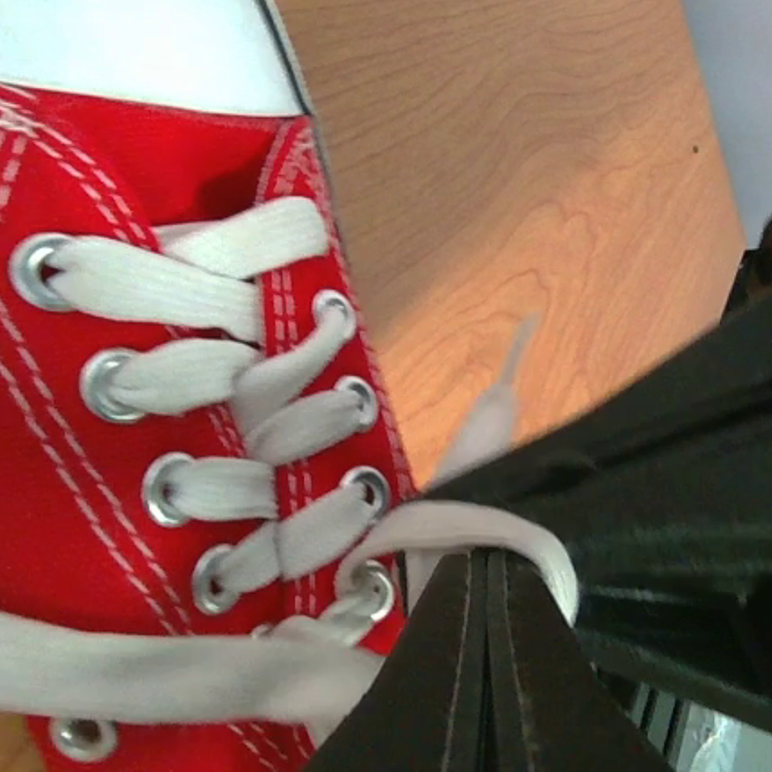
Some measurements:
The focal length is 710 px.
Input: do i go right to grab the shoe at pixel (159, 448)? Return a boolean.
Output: False
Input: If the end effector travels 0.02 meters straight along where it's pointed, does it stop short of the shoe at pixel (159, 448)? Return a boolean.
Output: False
